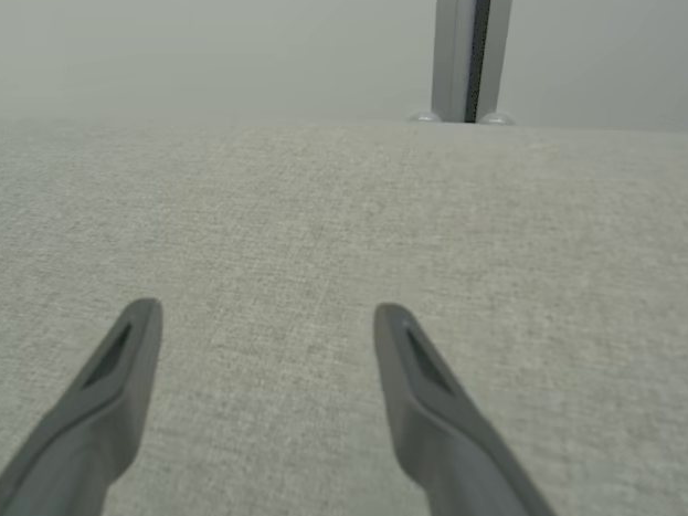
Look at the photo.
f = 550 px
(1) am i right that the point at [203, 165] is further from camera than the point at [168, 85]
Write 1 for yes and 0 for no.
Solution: 0
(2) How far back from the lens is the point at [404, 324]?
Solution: 9.9 cm
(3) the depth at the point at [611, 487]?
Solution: 12.1 cm
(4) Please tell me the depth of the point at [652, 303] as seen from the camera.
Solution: 16.8 cm
